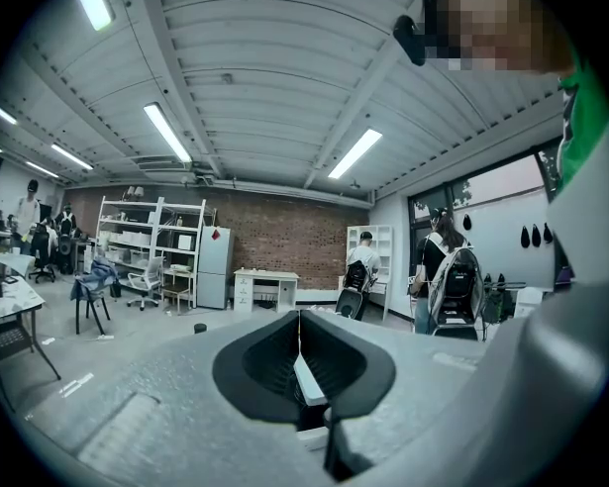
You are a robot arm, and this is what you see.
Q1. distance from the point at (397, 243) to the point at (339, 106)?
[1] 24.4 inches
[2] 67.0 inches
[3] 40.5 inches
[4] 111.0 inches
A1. [4]

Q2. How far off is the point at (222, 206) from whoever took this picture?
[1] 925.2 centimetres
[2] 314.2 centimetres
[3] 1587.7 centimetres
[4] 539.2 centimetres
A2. [2]

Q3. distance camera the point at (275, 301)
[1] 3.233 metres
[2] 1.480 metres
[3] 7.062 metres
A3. [1]

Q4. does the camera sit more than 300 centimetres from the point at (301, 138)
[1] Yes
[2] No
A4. [2]

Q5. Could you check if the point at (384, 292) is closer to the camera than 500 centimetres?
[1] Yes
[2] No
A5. [1]

